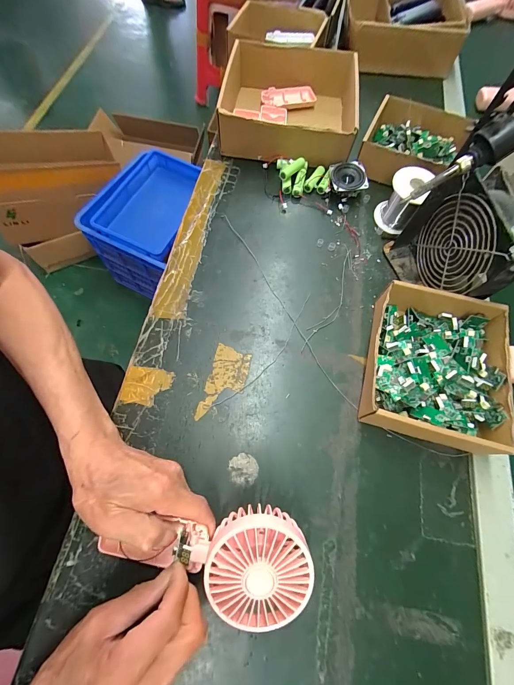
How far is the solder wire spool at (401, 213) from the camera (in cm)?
41.7
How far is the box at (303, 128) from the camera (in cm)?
49.9
